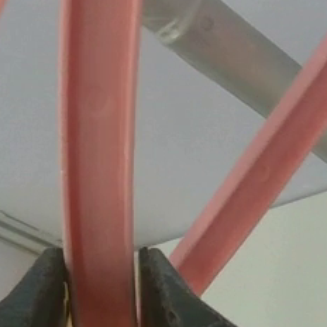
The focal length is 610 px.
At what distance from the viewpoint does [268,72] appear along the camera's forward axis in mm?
208

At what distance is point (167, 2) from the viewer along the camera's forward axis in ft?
0.614

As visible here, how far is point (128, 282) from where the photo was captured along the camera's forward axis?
0.426 ft

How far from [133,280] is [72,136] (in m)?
0.034

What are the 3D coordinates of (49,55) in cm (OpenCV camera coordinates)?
(-10.4, -9.8, 55.1)

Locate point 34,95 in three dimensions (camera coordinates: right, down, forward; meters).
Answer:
(-0.131, -0.068, 0.607)

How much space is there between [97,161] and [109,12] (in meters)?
0.029

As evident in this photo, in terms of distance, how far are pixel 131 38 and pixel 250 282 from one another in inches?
22.88

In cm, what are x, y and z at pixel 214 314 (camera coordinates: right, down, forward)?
(0.8, 2.5, 9.9)

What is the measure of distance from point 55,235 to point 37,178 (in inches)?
6.88

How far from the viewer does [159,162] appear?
0.669 metres

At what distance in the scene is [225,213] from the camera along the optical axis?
20.7 centimetres

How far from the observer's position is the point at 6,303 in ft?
0.338

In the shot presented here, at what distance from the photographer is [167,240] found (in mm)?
831

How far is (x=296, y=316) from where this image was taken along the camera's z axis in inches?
23.60

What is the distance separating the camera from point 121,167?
12.4cm
